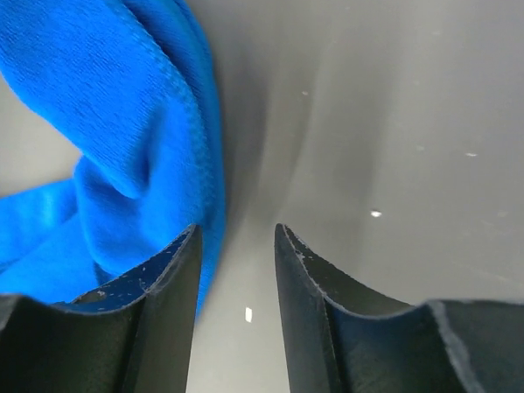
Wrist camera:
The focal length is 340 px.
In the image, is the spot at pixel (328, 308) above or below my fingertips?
Below

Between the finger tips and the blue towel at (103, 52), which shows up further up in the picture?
The blue towel at (103, 52)

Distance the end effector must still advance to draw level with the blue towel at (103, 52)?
Roughly 5.6 centimeters

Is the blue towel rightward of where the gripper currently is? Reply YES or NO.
NO

